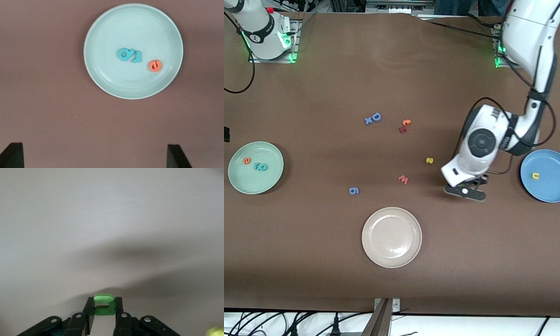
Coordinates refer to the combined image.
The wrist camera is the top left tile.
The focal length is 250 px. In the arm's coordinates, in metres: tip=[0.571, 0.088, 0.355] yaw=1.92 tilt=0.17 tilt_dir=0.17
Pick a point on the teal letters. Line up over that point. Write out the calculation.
Teal letters: at (129, 55)
Spot straight below the gripper: (111, 41)
Gap right in the image: about 0.035 m
Gap up in the image: about -0.030 m
Image right, in the arm's axes = (cos(yaw), sin(yaw)) = (cos(1.92), sin(1.92)) = (-0.342, 0.940)
Image up, in the arm's axes = (-sin(yaw), cos(yaw)) = (-0.940, -0.342)
Move = gap right * image right + gap up * image up = 0.035 * (-0.342, 0.940) + (-0.030) * (-0.940, -0.342) = (0.016, 0.043) m
New position = tip + move = (0.571, 0.088) + (0.016, 0.043) = (0.587, 0.131) m
Length of the move = sqrt(0.016^2 + 0.043^2) = 0.046 m
Lined up to begin with (within 0.02 m)? 0.046 >= 0.02, so no
